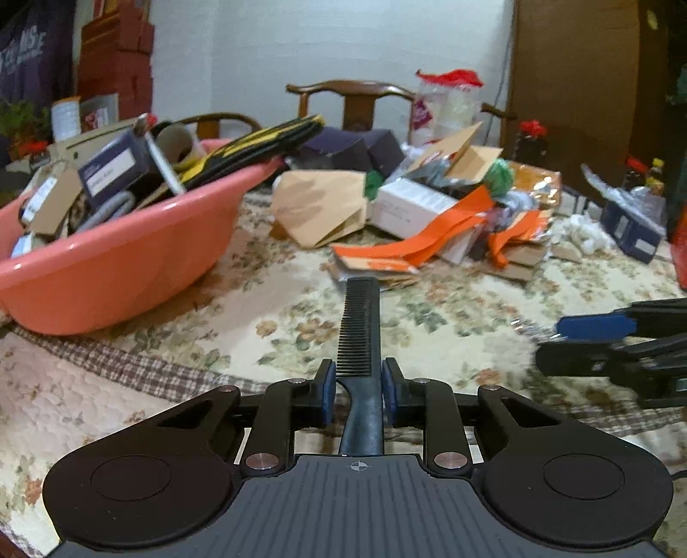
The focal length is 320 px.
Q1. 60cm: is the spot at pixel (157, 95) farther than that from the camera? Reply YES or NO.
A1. YES.

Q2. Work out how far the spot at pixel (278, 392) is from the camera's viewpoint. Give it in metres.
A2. Around 0.098m.

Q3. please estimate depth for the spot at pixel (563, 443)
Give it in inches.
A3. Around 2.1in.

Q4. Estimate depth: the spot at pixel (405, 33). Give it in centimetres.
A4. Around 107.8cm.

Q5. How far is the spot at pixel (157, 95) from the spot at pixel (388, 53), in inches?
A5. Around 45.0in.

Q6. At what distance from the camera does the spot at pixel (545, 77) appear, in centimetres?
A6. Around 96.5cm.

